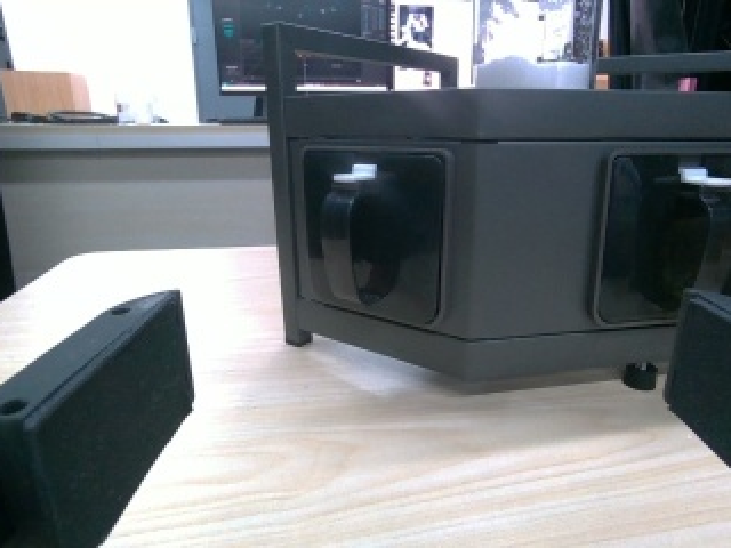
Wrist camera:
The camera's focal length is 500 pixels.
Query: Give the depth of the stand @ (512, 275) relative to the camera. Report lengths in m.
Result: Depth: 0.227 m.
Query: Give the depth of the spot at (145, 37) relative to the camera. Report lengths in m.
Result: Depth: 3.357 m.
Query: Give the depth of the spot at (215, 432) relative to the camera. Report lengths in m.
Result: Depth: 0.232 m.
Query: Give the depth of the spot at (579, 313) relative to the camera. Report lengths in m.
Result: Depth: 0.240 m.
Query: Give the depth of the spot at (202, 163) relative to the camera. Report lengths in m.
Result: Depth: 1.513 m.
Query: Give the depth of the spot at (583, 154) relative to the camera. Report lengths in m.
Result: Depth: 0.212 m.
